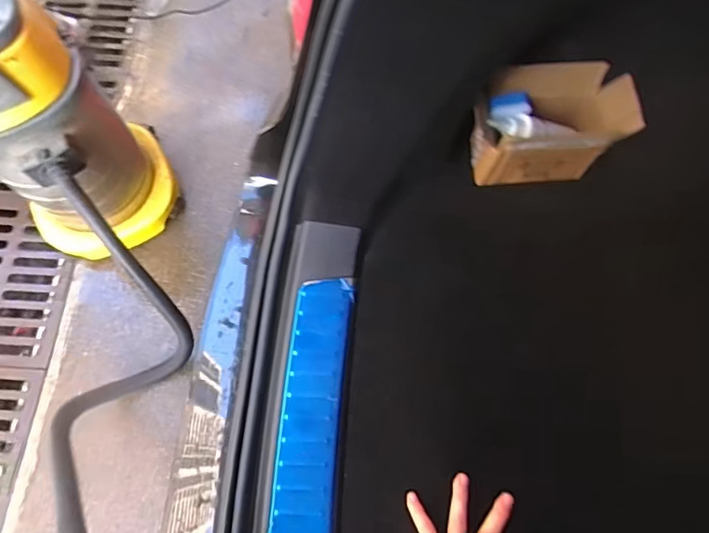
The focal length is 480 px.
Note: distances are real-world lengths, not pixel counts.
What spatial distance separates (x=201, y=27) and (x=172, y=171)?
51.9 centimetres

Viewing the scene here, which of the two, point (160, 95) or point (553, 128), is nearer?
point (553, 128)

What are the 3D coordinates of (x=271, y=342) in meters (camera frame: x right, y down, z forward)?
(-0.104, 0.094, 0.604)

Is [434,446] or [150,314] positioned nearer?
[434,446]

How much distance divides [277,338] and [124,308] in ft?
2.887

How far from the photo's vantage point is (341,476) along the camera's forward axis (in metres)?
0.556

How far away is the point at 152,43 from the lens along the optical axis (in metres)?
1.519

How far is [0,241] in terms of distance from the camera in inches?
55.05

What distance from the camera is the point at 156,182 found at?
4.341 ft

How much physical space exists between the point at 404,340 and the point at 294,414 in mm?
162

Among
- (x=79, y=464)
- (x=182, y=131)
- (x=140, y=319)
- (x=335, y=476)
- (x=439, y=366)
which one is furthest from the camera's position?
(x=182, y=131)

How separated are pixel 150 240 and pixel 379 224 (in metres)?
0.945

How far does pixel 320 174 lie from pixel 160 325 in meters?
0.887

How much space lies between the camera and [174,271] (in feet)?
4.501

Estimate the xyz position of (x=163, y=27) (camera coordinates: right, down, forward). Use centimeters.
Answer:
(-59.7, -74.8, 151.7)

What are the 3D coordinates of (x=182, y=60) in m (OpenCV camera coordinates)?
(-0.552, -0.660, 1.551)

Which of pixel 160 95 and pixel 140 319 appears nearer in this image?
pixel 140 319

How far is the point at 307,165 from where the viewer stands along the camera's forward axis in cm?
61.8

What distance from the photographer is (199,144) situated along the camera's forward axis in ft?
4.796

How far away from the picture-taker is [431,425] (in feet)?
1.921

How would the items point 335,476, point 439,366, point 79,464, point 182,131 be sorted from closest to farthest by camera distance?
point 335,476 → point 439,366 → point 79,464 → point 182,131

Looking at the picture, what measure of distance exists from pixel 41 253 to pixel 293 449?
121.0 centimetres

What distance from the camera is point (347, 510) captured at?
54.6 cm
